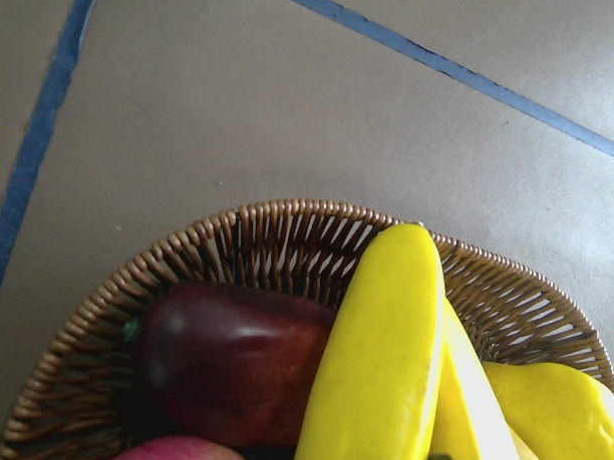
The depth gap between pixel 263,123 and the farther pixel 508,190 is 5.6 cm.
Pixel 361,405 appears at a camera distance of 12.7 cm.
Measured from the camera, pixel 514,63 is 29.5 cm away.
